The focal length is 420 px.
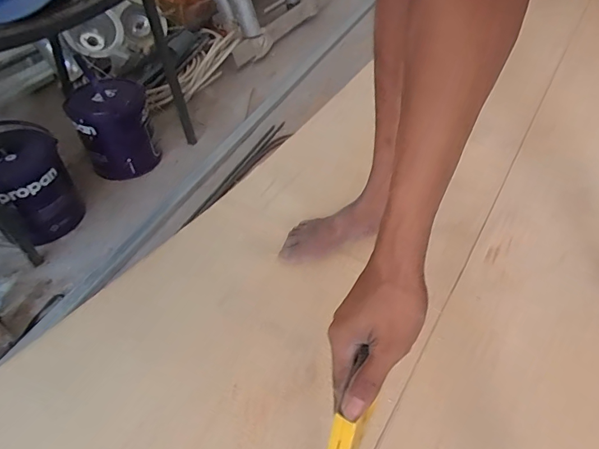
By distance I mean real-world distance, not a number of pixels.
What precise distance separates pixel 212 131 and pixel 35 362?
773 millimetres

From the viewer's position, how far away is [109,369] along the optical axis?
0.599m

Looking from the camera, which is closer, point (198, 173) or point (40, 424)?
point (40, 424)

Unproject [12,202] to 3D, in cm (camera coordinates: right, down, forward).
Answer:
(-56.2, -4.4, 85.7)

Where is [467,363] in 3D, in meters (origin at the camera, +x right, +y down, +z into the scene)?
(0.226, 0.186, 0.563)

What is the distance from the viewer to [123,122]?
1019 mm

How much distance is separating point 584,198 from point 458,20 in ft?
2.095

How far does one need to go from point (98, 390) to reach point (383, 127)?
0.525 metres

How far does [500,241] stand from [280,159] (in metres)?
0.470

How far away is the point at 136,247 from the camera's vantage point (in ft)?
3.059

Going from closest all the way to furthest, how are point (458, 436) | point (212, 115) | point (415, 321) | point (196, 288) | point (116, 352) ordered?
point (415, 321) < point (458, 436) < point (116, 352) < point (196, 288) < point (212, 115)

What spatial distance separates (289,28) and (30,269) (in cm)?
125.8

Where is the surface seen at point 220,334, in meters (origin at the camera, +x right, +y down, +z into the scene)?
(-0.114, 0.159, 0.628)

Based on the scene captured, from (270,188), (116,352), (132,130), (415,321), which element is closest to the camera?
(415,321)

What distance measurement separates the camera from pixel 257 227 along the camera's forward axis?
2.551ft

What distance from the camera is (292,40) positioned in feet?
5.321

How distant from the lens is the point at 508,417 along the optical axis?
509mm

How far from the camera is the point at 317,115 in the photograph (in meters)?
1.019

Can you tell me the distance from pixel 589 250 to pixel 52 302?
979 millimetres

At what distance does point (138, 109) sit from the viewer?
1018 millimetres

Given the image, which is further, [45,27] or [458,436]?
[45,27]

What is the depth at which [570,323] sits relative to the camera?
1.932ft

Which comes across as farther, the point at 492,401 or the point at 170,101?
the point at 170,101
